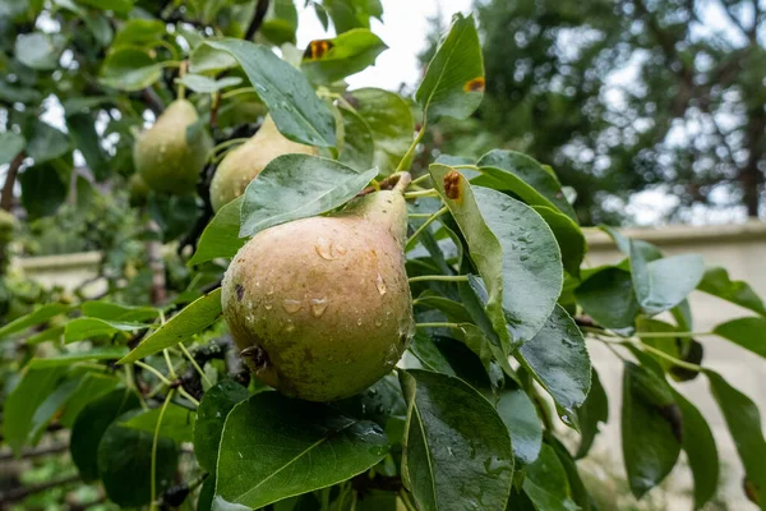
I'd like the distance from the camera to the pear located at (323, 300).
It's 13.2 inches away.
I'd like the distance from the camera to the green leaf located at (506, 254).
It's 14.0 inches away.
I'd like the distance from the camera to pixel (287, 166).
It's 14.6 inches away.
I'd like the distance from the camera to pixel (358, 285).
It's 13.4 inches away.
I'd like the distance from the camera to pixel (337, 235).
It's 13.8 inches away.
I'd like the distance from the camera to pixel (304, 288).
It's 13.2 inches away.
